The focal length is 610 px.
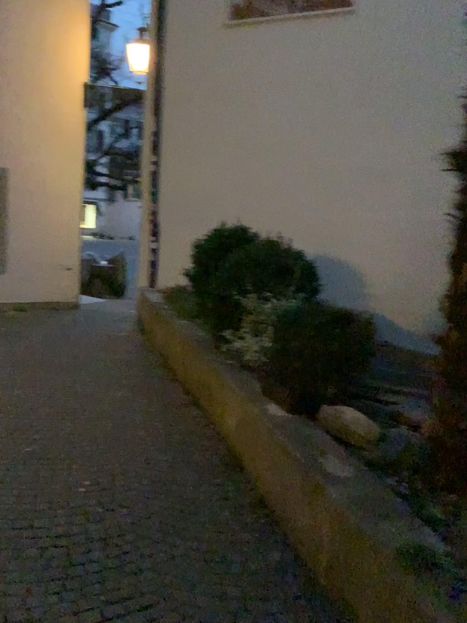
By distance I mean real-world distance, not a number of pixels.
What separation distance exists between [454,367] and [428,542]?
3.06 feet

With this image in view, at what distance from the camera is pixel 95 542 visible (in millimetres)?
2725

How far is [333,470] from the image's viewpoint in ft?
8.62

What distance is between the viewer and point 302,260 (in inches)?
196

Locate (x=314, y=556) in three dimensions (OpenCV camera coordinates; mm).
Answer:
(324, 987, 2490)

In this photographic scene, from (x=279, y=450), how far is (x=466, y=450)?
889 mm

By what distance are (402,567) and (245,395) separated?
75.8 inches

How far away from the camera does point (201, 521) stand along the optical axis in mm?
2958

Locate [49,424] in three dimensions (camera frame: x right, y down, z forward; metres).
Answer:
(-1.27, 0.78, 4.22)

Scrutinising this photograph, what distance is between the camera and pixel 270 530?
2880 millimetres

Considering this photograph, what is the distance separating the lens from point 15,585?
238 cm

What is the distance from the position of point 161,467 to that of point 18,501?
0.85 m

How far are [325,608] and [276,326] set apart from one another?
1.96 metres

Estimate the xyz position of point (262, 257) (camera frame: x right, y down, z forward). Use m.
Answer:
(0.23, -0.44, 4.97)

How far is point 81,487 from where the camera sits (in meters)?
3.28

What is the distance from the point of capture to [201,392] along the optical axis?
173 inches

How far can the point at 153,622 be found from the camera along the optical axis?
7.24 ft
